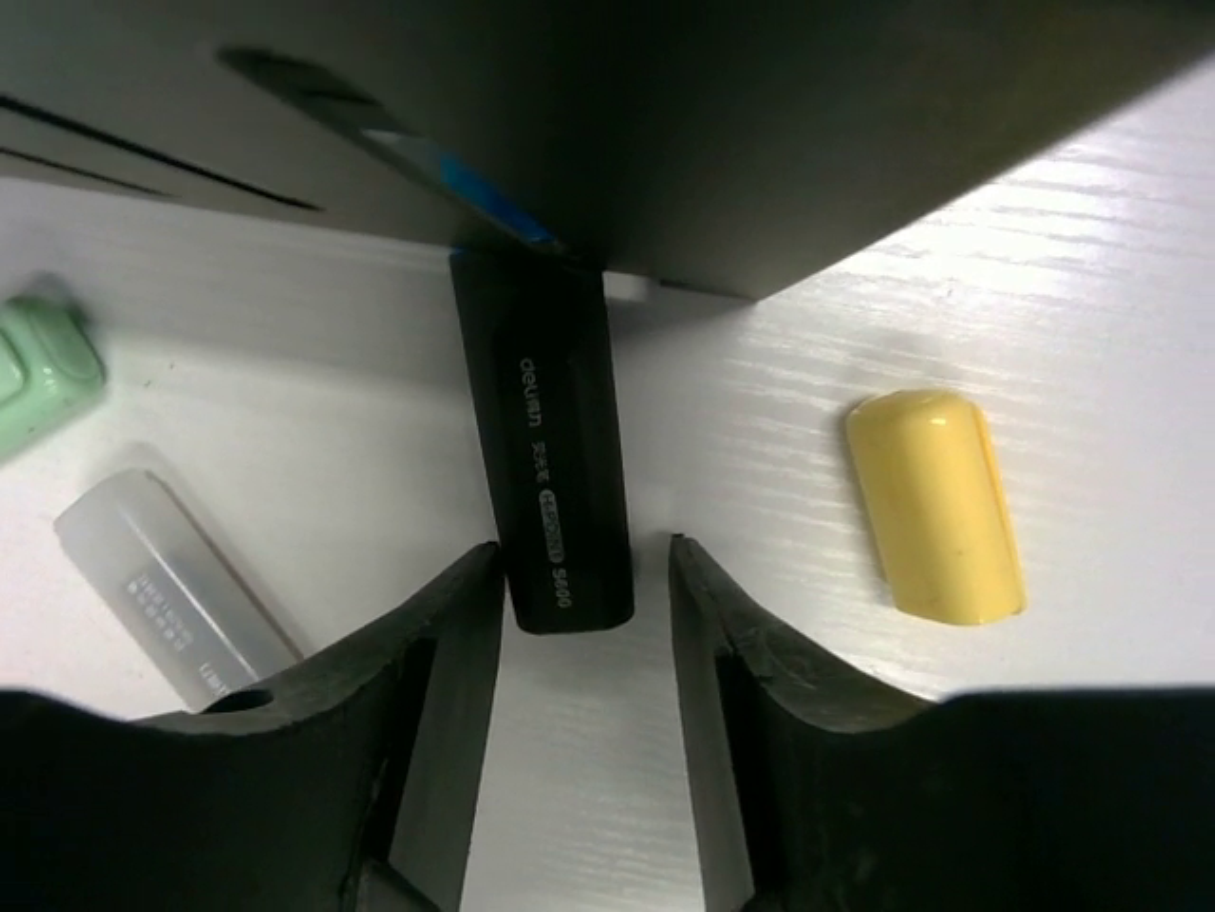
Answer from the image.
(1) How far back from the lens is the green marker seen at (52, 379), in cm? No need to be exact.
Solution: 14 cm
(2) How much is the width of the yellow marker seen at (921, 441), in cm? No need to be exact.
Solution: 2 cm
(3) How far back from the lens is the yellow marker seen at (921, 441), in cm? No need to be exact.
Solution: 13 cm
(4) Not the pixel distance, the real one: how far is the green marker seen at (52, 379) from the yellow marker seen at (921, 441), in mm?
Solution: 163 mm
